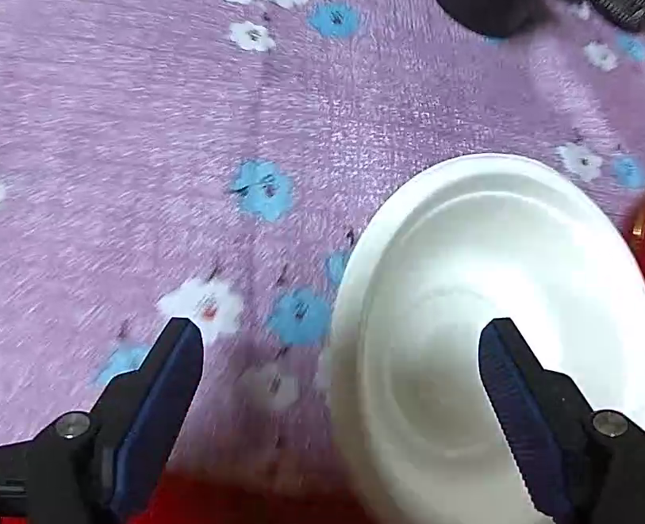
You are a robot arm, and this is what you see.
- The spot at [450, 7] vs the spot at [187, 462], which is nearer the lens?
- The spot at [187, 462].
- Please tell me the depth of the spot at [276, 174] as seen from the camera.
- 0.181 m.
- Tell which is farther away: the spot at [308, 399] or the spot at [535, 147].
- The spot at [535, 147].
